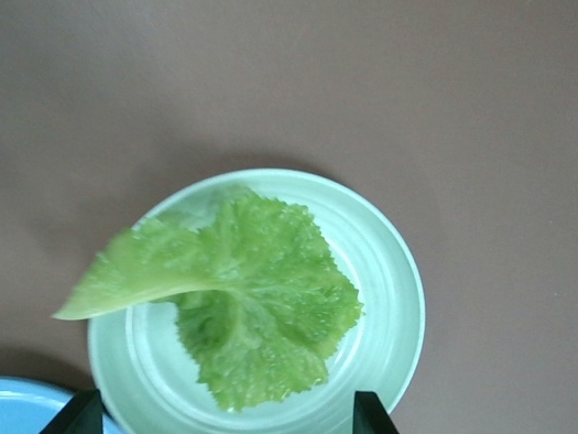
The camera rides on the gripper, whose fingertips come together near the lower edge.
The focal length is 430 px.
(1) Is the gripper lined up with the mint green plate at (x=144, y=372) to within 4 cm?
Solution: No.
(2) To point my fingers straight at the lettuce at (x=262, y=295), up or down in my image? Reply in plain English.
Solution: In the wrist camera image, pointing straight at the lettuce requires the gripper to move up.
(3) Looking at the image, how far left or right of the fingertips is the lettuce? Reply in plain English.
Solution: The lateral move that lines the hand up with the lettuce is 1.5 cm to the right.
